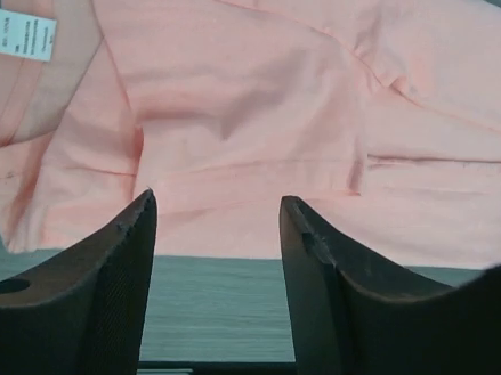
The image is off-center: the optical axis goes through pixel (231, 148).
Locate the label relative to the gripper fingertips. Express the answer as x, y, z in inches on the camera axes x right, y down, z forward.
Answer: (-4.7, -3.4, 4.4)
